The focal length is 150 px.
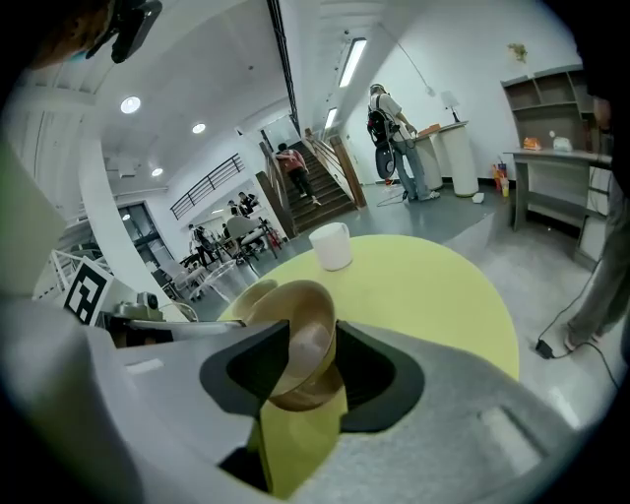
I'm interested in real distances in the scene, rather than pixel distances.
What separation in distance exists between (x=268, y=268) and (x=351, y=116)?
4.315 metres

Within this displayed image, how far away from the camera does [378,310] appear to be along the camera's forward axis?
0.202 meters

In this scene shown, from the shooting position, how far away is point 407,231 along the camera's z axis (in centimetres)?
117.2

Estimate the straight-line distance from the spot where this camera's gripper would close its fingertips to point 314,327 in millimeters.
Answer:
42

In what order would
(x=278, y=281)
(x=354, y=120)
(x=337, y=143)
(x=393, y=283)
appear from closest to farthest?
(x=393, y=283) → (x=278, y=281) → (x=337, y=143) → (x=354, y=120)

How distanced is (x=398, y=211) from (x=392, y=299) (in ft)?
5.829

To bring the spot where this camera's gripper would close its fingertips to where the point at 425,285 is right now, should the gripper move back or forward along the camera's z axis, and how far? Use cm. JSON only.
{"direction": "forward", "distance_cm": 8.8}

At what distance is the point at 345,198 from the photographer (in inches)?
106.42

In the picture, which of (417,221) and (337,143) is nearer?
(417,221)

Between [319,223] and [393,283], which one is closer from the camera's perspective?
[393,283]

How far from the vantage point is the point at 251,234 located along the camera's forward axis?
213.7 cm

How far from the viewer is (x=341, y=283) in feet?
0.973

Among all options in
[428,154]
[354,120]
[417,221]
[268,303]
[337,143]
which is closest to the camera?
[268,303]

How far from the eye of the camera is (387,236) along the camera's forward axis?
0.372m

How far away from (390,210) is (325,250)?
6.011 ft

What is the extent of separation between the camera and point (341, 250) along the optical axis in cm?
32.3

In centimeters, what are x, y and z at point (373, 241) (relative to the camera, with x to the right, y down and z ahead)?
(16.4, -1.9, 38.1)

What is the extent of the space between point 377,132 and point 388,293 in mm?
2012

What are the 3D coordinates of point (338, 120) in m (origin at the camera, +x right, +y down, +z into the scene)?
(0.835, -4.100, 3.863)

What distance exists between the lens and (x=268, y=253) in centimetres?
255.4

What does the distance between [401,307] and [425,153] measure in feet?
7.435

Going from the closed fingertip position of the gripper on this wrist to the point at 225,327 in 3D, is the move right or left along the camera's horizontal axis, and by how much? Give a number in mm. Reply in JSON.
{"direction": "left", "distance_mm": 62}

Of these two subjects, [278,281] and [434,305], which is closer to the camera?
[434,305]

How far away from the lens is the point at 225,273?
12.60 inches

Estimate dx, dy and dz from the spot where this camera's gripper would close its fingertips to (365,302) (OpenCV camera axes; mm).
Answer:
(94, 35, 120)

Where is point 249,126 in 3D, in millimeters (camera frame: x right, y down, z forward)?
(-2905, -5703, 5491)

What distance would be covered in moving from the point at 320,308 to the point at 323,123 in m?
5.579
